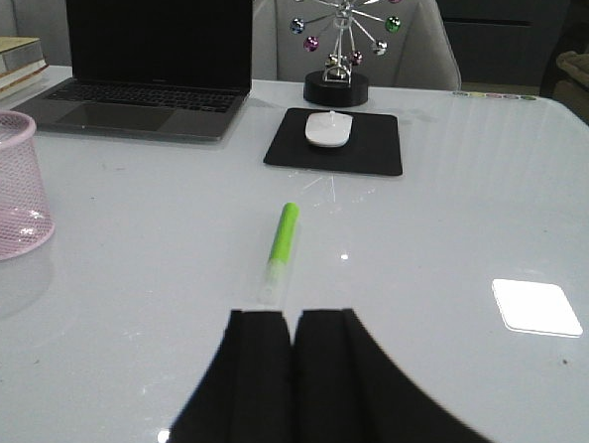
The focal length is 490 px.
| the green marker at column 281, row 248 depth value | 0.407 m |
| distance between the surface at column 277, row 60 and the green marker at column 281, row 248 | 0.700 m |
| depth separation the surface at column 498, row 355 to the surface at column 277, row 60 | 0.674 m |
